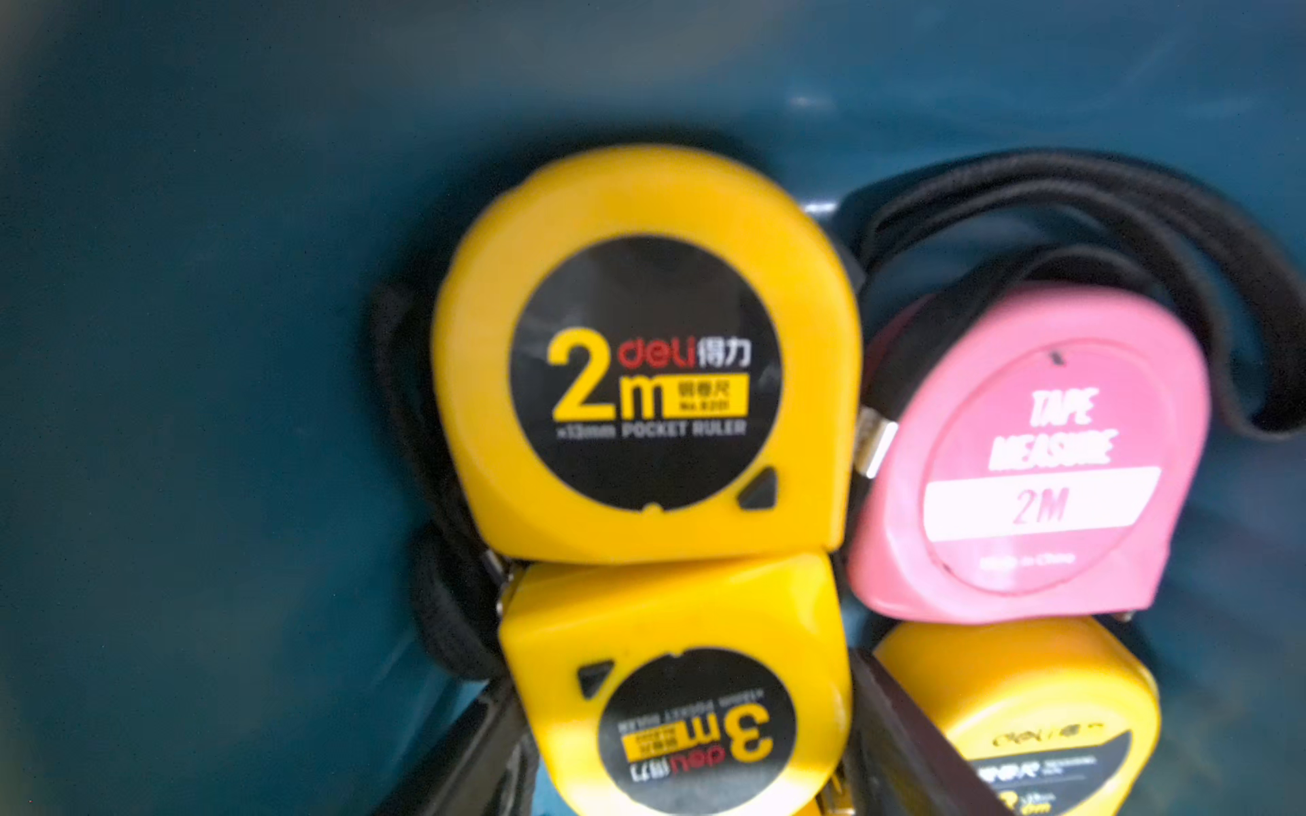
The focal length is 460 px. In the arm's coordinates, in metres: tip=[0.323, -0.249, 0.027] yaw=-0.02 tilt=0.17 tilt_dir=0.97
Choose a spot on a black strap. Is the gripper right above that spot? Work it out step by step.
Black strap: at (1132, 211)
Spot straight below the gripper: (669, 667)
Offset right in the image ≈ 0.075 m
Offset up in the image ≈ 0.083 m
Image right, in the arm's axes = (cos(yaw), sin(yaw)) = (cos(-0.02), sin(-0.02)) = (1.000, -0.020)
Image up, in the arm's axes = (-sin(yaw), cos(yaw)) = (0.020, 1.000)
Move = offset right × image right + offset up × image up = 0.075 × (1.000, -0.020) + 0.083 × (0.020, 1.000) = (0.077, 0.082) m
New position = tip + move = (0.323, -0.249) + (0.077, 0.082) = (0.400, -0.167) m
Length of the move = √(0.077² + 0.082²) = 0.112 m
Lined up (within 0.02 m)? 0.112 ≥ 0.02, so no
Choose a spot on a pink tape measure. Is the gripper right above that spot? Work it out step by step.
Pink tape measure: at (1032, 451)
Spot straight below the gripper: (669, 667)
Offset right in the image ≈ 0.063 m
Offset up in the image ≈ 0.046 m
Image right, in the arm's axes = (cos(yaw), sin(yaw)) = (cos(-0.02), sin(-0.02)) = (1.000, -0.020)
Image up, in the arm's axes = (-sin(yaw), cos(yaw)) = (0.020, 1.000)
Move = offset right × image right + offset up × image up = 0.063 × (1.000, -0.020) + 0.046 × (0.020, 1.000) = (0.064, 0.045) m
New position = tip + move = (0.323, -0.249) + (0.064, 0.045) = (0.387, -0.204) m
Length of the move = √(0.064² + 0.045²) = 0.078 m
Lined up (within 0.02 m)? 0.078 ≥ 0.02, so no
